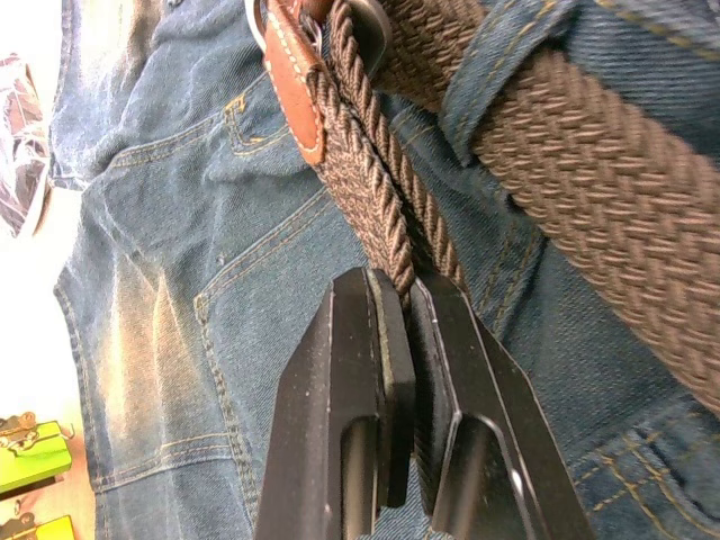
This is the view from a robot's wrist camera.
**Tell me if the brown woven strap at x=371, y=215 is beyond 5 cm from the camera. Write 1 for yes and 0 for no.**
1

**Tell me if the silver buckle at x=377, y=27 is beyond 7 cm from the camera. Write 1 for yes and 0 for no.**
1

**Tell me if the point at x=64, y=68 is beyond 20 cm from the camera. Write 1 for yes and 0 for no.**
1

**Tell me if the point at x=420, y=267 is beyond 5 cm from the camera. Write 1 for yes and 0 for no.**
1

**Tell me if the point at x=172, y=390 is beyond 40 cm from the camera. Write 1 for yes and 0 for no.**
0

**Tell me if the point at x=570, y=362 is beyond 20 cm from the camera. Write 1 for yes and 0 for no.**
0

